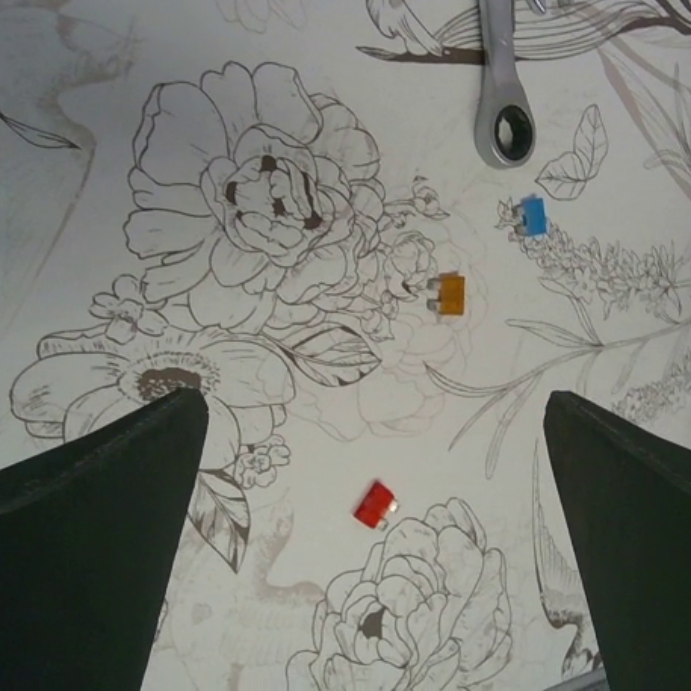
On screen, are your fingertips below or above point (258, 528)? Above.
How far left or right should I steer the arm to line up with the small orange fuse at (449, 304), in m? 0.041m right.
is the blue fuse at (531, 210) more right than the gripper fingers Yes.
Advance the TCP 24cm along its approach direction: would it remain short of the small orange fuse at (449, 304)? No.
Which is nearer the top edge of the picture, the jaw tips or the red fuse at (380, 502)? The jaw tips.
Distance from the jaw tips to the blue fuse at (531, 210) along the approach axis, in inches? 6.5in.
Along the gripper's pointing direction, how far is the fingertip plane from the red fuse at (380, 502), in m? 0.033m.
